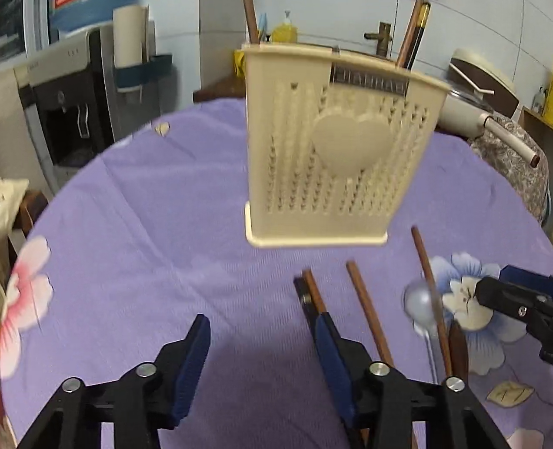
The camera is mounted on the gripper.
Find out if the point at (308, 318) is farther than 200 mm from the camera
Nope.

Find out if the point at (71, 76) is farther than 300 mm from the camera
Yep.

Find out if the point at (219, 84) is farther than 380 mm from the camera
Yep.

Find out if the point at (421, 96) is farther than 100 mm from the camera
Yep.

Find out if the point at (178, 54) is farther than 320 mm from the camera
Yep.

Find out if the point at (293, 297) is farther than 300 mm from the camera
Nope.

